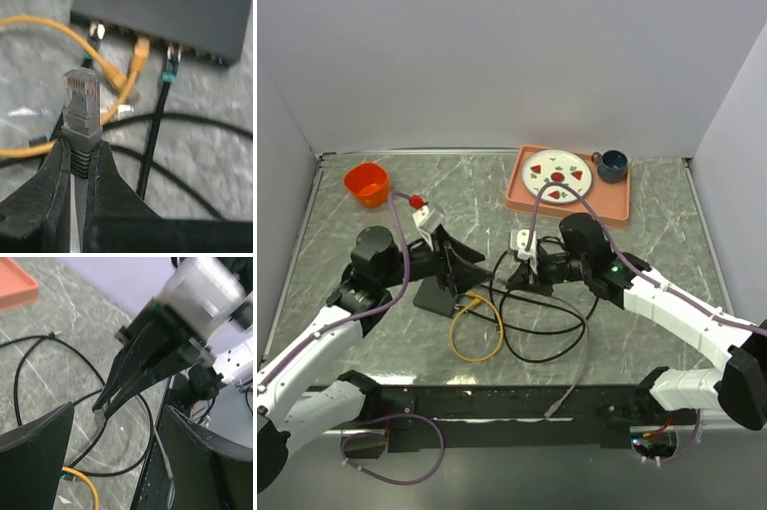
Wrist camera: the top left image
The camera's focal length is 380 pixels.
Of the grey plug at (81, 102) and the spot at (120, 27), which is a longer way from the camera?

The spot at (120, 27).

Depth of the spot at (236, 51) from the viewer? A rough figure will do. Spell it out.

Thirty-four centimetres.

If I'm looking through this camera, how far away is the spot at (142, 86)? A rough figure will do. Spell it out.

Thirty-five centimetres.

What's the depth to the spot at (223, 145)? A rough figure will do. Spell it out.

Thirty-five centimetres.

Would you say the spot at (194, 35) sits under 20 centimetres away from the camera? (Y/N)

N.

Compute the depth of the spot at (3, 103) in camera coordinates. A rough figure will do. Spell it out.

Thirty-two centimetres.

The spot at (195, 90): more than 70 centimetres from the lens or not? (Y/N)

N.

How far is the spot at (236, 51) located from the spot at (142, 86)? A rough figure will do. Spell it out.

Nine centimetres.

